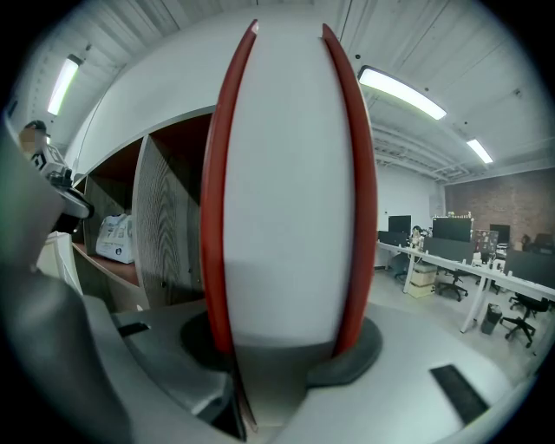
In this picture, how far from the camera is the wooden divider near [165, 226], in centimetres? 16 cm.
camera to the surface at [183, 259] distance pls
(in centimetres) Estimated at 20 cm.
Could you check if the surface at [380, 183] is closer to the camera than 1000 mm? nope
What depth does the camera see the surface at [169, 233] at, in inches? 7 in or so.
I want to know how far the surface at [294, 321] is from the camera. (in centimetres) Around 5 cm.
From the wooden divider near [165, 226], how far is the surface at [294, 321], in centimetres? 21 cm
